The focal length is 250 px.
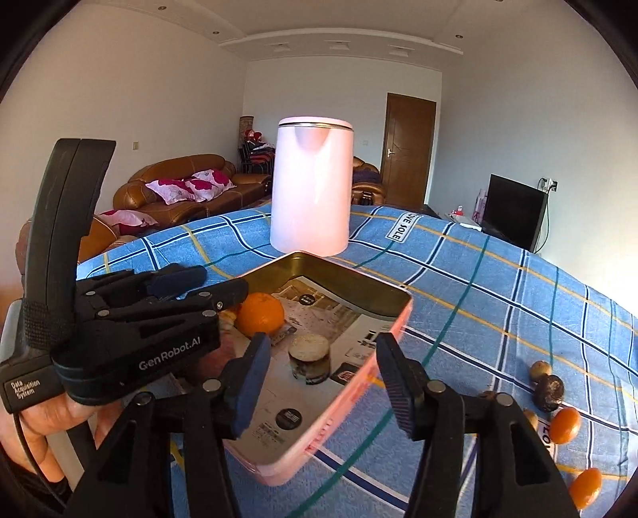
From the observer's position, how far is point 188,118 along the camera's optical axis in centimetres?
251.8

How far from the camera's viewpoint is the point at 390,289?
0.773 feet

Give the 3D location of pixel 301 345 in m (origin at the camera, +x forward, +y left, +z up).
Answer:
(0.181, 0.016, -0.054)

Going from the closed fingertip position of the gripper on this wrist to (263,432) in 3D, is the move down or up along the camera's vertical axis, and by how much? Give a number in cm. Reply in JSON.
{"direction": "down", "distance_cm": 7.2}

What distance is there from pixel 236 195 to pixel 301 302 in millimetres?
2629

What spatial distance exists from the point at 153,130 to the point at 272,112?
7.479ft

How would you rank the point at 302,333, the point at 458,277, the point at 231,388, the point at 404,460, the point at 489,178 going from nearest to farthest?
the point at 231,388 < the point at 404,460 < the point at 302,333 < the point at 458,277 < the point at 489,178

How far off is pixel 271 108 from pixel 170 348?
4700 mm

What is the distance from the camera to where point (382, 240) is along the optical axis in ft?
1.42

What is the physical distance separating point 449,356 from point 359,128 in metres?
4.29

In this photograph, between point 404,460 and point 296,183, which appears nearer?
point 404,460

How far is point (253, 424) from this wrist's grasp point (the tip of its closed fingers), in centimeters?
8.6

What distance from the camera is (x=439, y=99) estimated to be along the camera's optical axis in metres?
3.12

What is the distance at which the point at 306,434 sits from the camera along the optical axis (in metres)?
0.11

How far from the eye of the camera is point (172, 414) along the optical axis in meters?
0.06

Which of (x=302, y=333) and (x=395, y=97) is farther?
(x=395, y=97)

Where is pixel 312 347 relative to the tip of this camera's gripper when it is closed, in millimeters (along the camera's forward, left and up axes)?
(50, 8, -18)

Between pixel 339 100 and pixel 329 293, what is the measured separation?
4334 millimetres

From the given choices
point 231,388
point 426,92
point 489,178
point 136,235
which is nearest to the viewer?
point 231,388

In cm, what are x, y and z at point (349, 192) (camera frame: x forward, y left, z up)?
(37.9, -4.5, 13.2)

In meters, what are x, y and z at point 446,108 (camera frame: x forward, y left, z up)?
(2.907, -2.023, 2.689)

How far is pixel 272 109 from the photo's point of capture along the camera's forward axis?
3605mm

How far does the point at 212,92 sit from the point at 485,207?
13.038 feet

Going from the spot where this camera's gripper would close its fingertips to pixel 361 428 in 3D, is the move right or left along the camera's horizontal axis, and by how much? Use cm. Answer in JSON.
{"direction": "right", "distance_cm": 2.8}

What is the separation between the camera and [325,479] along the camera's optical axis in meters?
0.11

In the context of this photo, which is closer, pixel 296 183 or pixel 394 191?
pixel 296 183

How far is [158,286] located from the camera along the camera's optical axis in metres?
0.16
